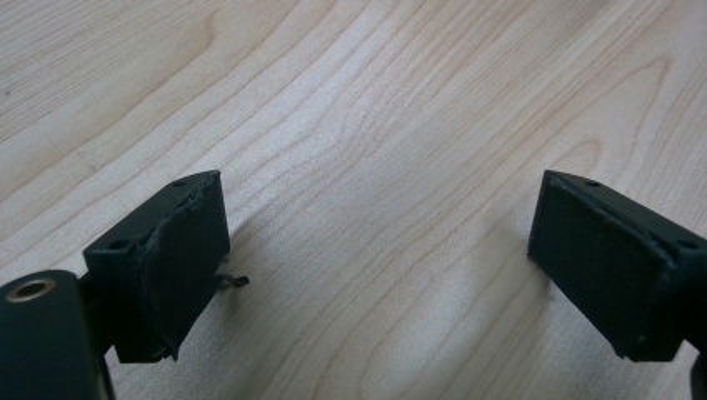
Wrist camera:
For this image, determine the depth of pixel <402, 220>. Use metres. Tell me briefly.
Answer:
The depth of pixel <402, 220> is 0.10 metres.
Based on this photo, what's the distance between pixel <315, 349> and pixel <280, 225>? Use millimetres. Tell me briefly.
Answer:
In the real scene, pixel <315, 349> and pixel <280, 225> are separated by 34 millimetres, point to point.
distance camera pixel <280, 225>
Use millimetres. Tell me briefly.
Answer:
In this image, the depth of pixel <280, 225> is roughly 101 millimetres.
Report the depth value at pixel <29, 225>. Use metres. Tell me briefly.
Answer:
The camera is separated from pixel <29, 225> by 0.10 metres.
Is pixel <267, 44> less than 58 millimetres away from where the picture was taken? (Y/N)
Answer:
N
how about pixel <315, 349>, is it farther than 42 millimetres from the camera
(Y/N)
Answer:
Y
